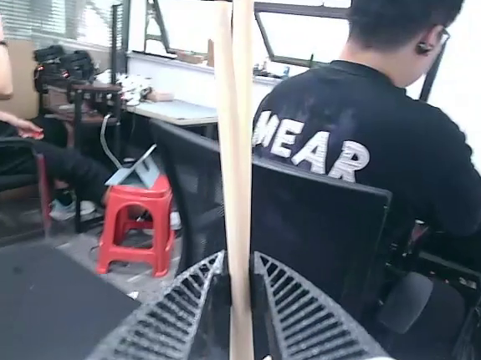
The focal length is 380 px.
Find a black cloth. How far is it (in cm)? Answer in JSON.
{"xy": [337, 120], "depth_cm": 66.7}
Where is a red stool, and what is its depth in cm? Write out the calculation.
Pixel: (155, 200)
Endpoints: (104, 223), (170, 226)
Size in pixels = sqrt((170 - 104)^2 + (226 - 223)^2) = 66 px
Real size ≈ 30.7 cm
Distance from the camera = focal length * real size / size in pixels = 380 * 30.7 / 66 = 176.8 cm
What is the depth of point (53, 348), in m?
0.430
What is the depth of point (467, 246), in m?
1.461
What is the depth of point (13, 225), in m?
2.045
